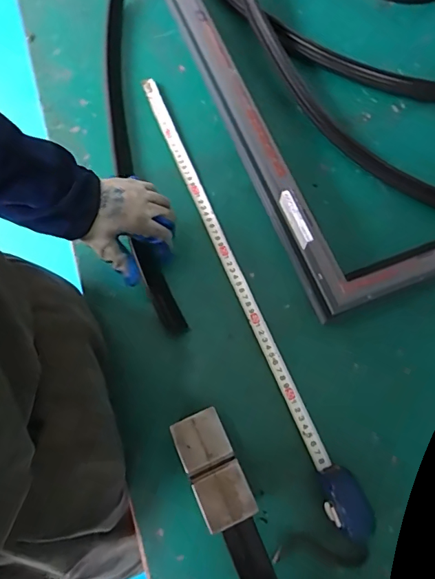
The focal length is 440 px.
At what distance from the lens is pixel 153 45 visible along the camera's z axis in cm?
69.8

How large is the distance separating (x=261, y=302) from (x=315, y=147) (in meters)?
0.254

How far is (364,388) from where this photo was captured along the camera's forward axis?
52.4 cm

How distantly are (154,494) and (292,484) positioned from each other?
0.151 m

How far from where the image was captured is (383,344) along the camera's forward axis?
1.734 feet

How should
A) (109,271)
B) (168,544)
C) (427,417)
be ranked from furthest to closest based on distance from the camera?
(109,271) → (427,417) → (168,544)

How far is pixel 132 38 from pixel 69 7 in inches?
4.92

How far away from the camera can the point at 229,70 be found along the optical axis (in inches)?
23.25

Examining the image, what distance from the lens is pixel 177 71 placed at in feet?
2.227

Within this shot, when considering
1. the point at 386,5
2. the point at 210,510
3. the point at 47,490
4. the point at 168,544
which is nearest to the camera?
the point at 47,490

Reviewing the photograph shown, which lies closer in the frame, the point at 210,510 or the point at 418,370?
the point at 210,510

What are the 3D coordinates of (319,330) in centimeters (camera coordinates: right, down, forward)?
(12.6, 5.0, 53.9)

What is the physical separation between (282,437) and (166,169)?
1.277 feet

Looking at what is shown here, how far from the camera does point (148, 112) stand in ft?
2.130

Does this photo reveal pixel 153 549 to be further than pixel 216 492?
Yes

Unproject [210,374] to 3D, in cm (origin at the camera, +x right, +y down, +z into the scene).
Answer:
(-0.9, 10.2, 52.3)

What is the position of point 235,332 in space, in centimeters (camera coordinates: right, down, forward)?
(2.2, 5.3, 53.9)

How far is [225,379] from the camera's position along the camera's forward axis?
0.520m

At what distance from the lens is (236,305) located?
55.2 centimetres

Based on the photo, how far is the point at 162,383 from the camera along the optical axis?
0.519 meters

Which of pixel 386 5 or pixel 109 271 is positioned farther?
pixel 386 5

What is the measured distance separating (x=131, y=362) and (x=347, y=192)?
0.377 meters

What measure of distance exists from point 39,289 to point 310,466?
34.3 centimetres
